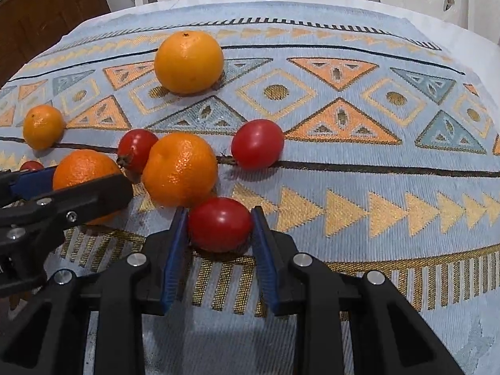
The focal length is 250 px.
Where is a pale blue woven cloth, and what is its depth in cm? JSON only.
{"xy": [357, 113], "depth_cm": 15.7}
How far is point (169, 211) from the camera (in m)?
0.141
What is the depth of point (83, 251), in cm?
13.0
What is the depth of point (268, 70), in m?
0.200
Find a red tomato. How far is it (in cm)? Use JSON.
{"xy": [220, 224], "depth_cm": 10.8}
